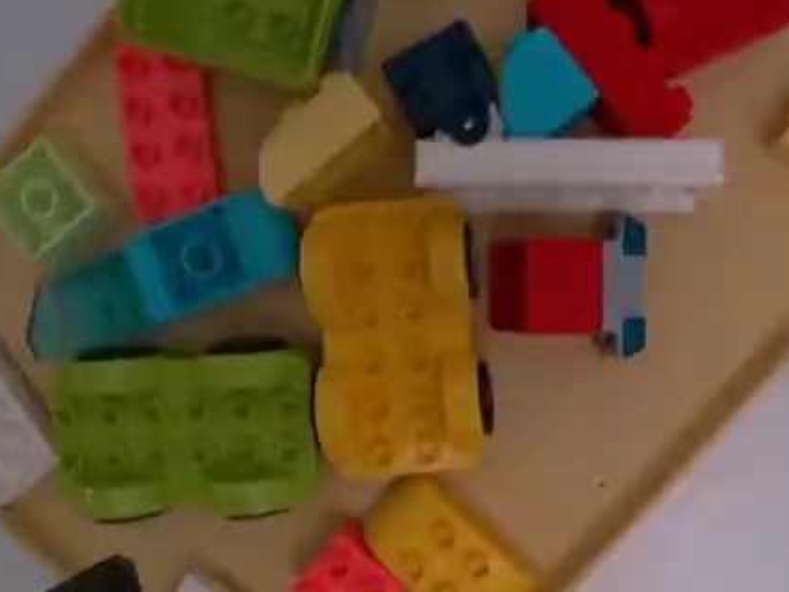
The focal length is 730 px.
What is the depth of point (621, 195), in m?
0.254
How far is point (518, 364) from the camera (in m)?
0.274
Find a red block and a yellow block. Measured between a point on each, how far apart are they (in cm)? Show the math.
Red block: at (165, 96), depth ≈ 26.3 cm
Yellow block: at (465, 576), depth ≈ 26.1 cm
Gap across the image ≈ 20.4 cm
Depth gap = 26.3 - 26.1 = 0.2 cm
Total distance = √(gap across the image² + depth gap²) = √(20.4² + 0.2²) = 20.4 cm
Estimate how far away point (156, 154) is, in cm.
26.4
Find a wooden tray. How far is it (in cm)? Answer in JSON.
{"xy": [598, 433], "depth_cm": 27.5}
